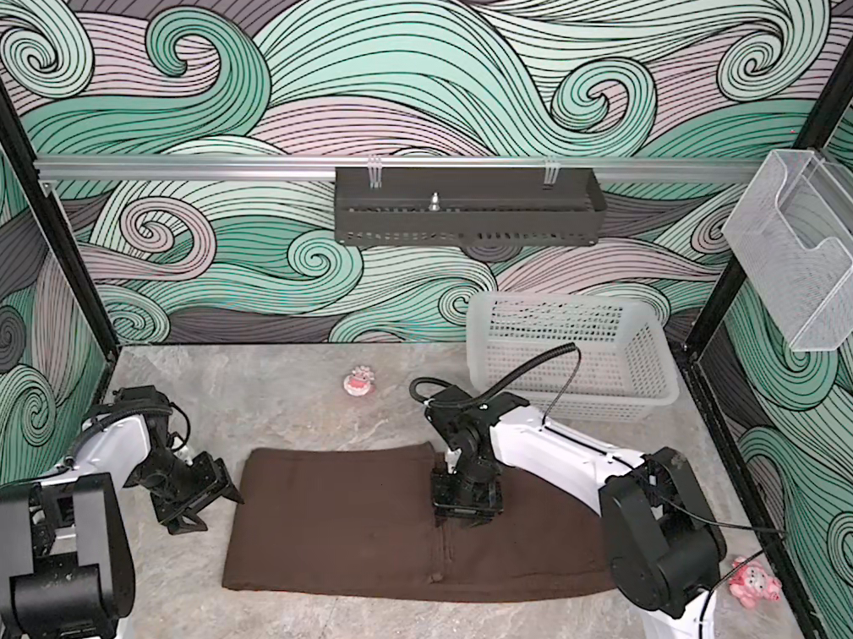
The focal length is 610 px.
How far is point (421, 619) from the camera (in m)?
0.889
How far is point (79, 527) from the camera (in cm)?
54.7
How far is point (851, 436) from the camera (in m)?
0.890
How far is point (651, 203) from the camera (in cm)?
105.6
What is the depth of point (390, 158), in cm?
98.7
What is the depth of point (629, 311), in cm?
119.3
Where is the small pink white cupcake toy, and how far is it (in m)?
(360, 382), 1.148 m
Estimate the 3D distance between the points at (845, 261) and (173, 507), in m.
0.920
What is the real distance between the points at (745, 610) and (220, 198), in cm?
104.1
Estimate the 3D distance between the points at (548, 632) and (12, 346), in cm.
91.8
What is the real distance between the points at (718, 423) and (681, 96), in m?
0.605
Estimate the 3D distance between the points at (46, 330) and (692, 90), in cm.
110.2
